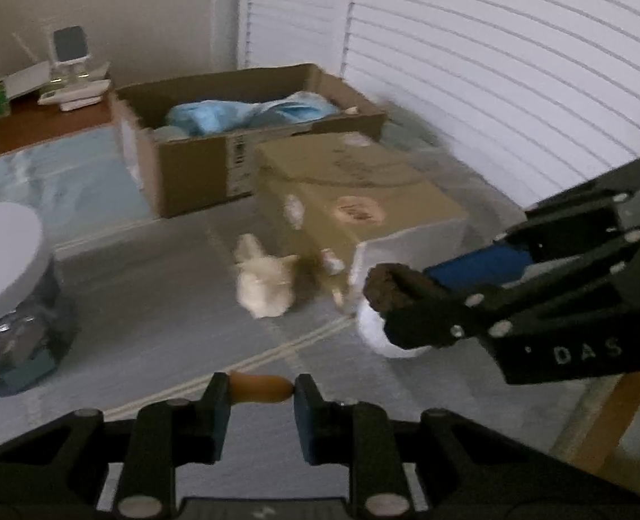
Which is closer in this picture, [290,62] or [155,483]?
[155,483]

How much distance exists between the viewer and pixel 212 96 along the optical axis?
1.323ft

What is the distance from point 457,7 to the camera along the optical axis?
406mm

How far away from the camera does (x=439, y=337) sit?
0.499ft

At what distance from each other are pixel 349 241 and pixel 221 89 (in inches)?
10.53

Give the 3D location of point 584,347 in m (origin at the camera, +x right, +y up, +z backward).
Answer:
(0.068, -0.020, -0.089)

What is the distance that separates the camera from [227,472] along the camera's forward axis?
0.178 meters

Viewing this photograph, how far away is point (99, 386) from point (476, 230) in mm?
320

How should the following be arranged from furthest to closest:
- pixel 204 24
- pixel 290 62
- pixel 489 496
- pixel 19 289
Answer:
pixel 204 24 > pixel 290 62 > pixel 19 289 > pixel 489 496

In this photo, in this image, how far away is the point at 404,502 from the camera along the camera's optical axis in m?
0.060

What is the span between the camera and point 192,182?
1.005ft

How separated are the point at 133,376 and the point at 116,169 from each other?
0.236 m

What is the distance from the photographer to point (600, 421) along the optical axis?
0.218 meters

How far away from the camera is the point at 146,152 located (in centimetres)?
28.6

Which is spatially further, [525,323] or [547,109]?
[547,109]

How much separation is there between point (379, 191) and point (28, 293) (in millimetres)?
212

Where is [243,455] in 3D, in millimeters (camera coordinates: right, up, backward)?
(-35, -95, -186)

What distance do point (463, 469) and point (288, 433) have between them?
0.147m

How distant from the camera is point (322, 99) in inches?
16.43

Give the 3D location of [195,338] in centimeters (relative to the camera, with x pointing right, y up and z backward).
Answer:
(-7.2, -4.6, -23.4)

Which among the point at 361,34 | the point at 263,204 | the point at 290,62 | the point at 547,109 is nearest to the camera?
the point at 263,204

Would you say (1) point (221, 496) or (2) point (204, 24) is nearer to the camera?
(1) point (221, 496)

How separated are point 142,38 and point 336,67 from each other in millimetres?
538
